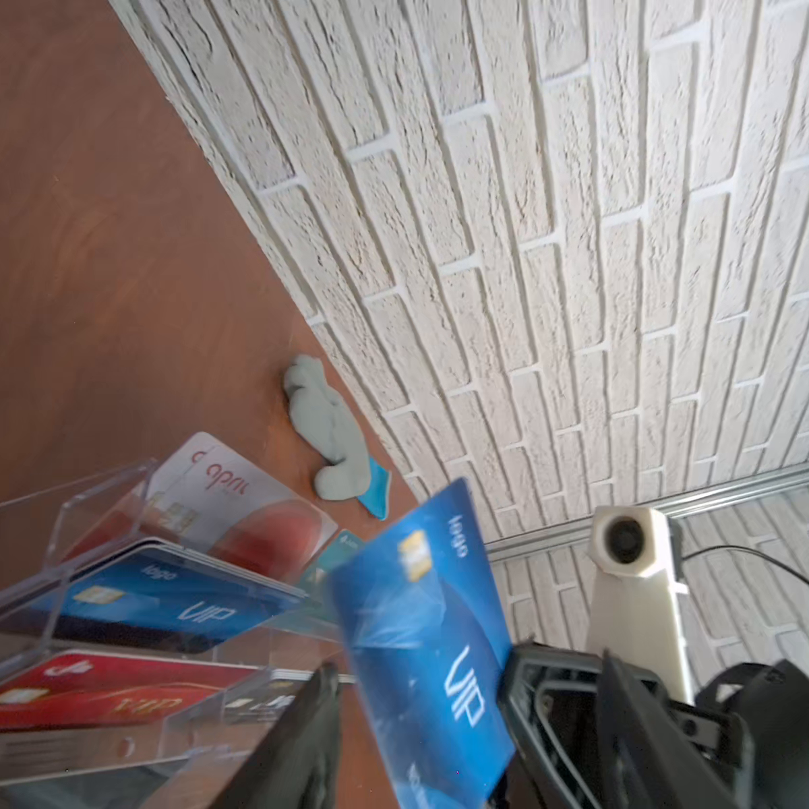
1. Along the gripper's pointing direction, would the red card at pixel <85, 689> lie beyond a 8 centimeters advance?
no
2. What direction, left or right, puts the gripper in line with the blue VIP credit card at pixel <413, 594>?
left
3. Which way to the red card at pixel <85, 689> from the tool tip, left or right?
left
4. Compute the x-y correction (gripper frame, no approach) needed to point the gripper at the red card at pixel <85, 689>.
left 12.3 centimeters, down 4.9 centimeters
